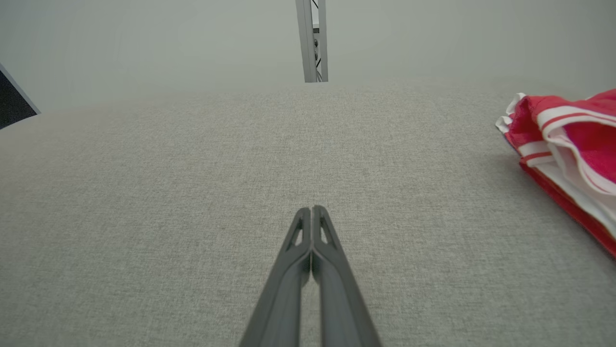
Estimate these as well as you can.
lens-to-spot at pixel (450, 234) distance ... 154 millimeters
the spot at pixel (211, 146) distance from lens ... 249 millimeters
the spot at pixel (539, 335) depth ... 114 millimeters
